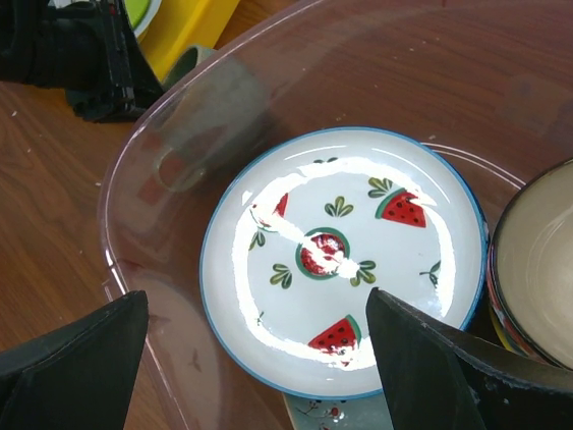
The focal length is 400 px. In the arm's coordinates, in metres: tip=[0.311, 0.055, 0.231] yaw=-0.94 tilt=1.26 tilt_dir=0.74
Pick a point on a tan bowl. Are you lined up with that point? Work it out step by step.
Tan bowl: pixel (532, 257)
Where the gripper would land if lowered straight down: (320, 348)
Offset right in the image ≈ 0.130 m
Offset up in the image ≈ 0.042 m
Image right, in the arm's axes = (cos(yaw), sin(yaw)) = (cos(-0.94), sin(-0.94)) = (0.590, -0.808)
Image up, in the arm's axes = (-sin(yaw), cos(yaw)) = (0.808, 0.590)
Move = offset right × image right + offset up × image up = 0.130 × (0.590, -0.808) + 0.042 × (0.808, 0.590) = (0.111, -0.080) m
Goal = tip + move = (0.311, 0.055) + (0.111, -0.080) = (0.422, -0.025) m
Distance to move = √(0.111² + (-0.080)²) = 0.137 m
Lined up (within 0.02 m)? 0.137 ≥ 0.02, so no
